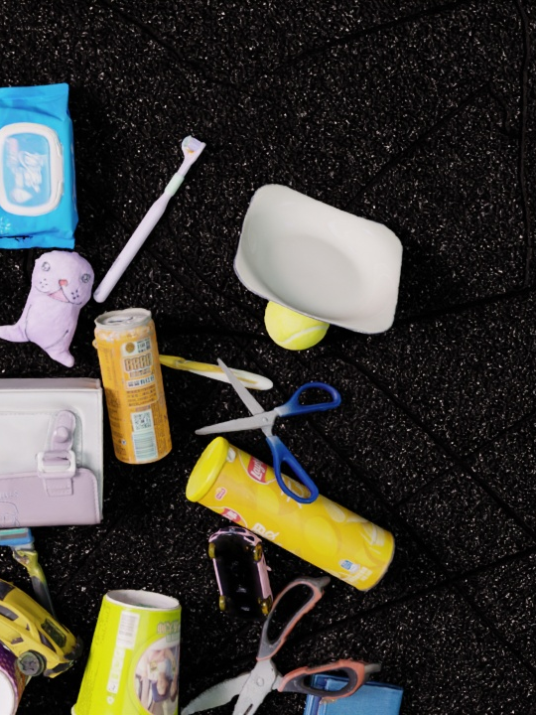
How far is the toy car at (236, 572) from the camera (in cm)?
94.1
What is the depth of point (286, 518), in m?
0.900
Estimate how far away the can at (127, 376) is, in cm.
89.3
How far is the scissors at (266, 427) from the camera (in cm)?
92.0
